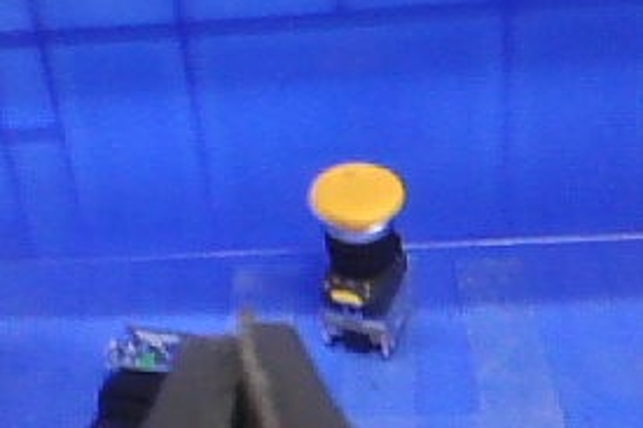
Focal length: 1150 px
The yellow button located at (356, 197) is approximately 3.9 cm in width.
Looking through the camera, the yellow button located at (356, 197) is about 46.6 cm away.
